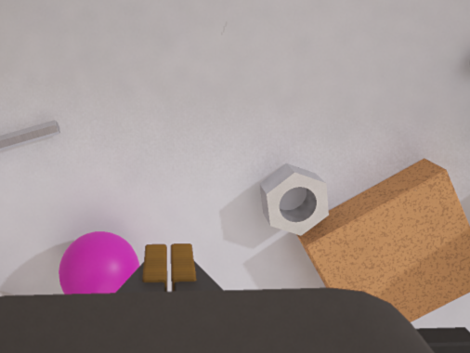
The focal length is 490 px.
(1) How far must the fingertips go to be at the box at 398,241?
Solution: about 16.6 centimetres
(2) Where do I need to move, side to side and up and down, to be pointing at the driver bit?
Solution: left by 7.6 centimetres, up by 0.9 centimetres
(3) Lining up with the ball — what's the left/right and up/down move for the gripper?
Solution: left by 3.5 centimetres, down by 4.7 centimetres
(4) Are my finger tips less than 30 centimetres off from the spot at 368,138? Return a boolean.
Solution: true
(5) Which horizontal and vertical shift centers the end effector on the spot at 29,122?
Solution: left by 7.1 centimetres, up by 1.7 centimetres
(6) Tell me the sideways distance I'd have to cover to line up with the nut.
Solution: right by 7.3 centimetres
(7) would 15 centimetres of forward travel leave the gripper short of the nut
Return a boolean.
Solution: false
